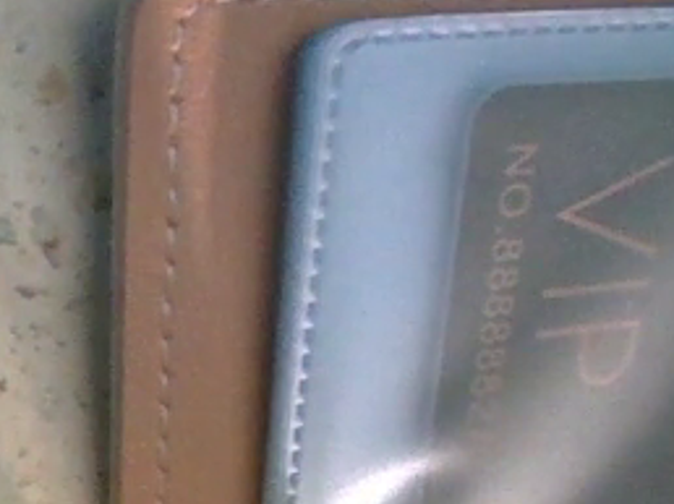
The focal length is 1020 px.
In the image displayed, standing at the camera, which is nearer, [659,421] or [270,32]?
[270,32]

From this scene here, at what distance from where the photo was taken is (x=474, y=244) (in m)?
0.081

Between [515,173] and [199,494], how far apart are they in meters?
0.035

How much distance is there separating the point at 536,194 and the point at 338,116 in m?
0.019

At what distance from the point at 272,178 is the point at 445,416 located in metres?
0.026

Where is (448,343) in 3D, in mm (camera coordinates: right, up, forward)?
(8, -7, 83)

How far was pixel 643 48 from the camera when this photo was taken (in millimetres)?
83

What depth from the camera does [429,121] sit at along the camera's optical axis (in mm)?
76

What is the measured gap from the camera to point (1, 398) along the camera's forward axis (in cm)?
7.5

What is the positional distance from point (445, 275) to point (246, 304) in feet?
0.052

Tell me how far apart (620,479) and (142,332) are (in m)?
0.047

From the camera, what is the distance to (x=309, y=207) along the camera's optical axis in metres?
0.074

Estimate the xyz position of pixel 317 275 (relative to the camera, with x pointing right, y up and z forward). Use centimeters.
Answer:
(-0.2, -0.2, 7.6)

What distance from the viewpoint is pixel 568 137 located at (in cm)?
8.2

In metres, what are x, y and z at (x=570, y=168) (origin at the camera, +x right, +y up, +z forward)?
(0.018, 0.006, 0.083)

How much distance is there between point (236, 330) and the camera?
7.6 cm

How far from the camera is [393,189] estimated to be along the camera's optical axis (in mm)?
76

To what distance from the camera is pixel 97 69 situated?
7.1 centimetres

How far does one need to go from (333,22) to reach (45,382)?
0.112 feet
